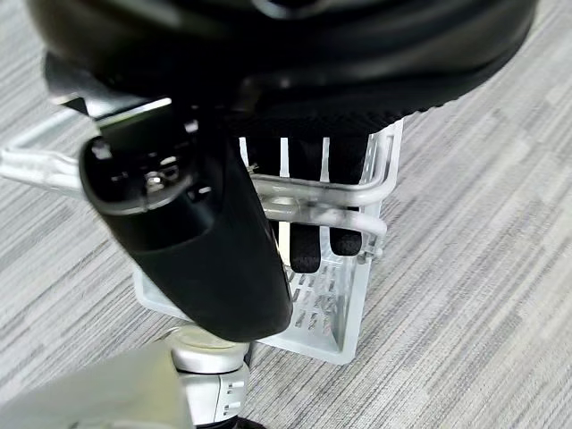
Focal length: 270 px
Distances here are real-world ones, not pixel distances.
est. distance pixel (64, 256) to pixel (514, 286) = 104.0 cm.
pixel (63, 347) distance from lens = 57.6 cm.
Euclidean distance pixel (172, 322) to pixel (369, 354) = 43.5 cm.
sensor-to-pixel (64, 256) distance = 61.7 cm.
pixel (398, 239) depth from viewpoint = 63.9 cm.
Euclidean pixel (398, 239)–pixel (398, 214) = 6.2 cm.
